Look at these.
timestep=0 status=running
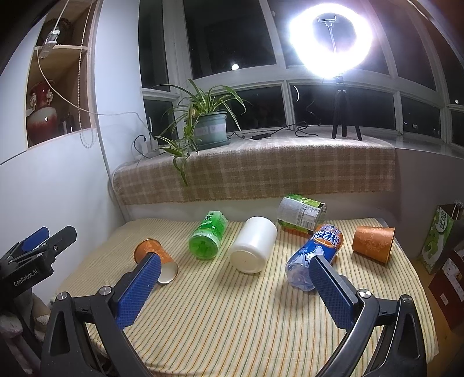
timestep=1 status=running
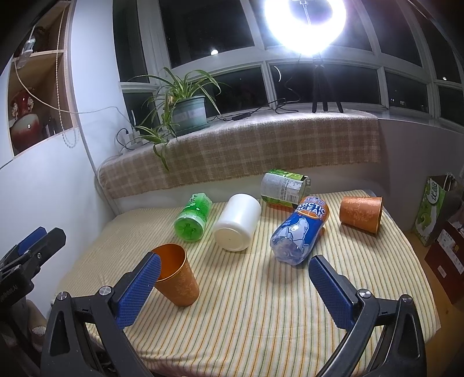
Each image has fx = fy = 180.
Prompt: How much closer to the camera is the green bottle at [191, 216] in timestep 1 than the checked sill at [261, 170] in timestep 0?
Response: 3.6 in

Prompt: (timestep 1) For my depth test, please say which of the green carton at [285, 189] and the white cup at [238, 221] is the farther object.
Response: the green carton

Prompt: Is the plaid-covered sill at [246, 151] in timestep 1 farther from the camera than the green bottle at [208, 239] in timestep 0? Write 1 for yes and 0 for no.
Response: 1

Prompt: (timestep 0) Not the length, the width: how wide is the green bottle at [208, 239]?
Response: 2.4 in

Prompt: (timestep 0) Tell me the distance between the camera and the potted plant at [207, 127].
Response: 21.9 in

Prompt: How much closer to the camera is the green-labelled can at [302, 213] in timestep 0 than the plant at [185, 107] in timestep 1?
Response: 6.0 in

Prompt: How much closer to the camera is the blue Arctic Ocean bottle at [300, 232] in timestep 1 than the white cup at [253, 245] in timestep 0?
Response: 1.9 in

